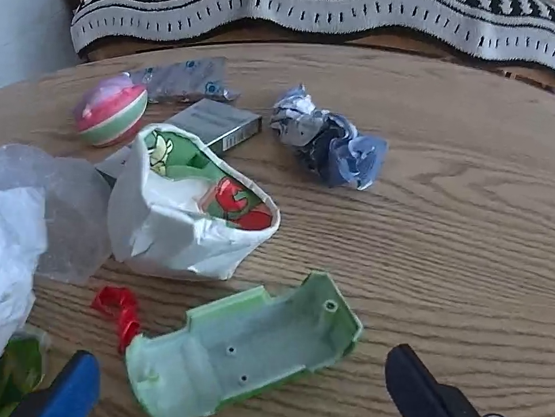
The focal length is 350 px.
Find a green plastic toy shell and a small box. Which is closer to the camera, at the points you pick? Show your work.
Green plastic toy shell: pixel (248, 344), depth: about 12.8 cm
Small box: pixel (225, 124), depth: about 21.3 cm
Comparison: 12.8 < 21.3
Answer: green plastic toy shell
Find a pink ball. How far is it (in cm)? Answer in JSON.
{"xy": [113, 113], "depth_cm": 22.4}
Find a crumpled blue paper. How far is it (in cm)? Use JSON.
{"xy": [329, 142], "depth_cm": 16.7}
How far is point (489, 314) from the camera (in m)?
0.127
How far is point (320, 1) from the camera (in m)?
0.685
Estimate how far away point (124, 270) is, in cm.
17.0
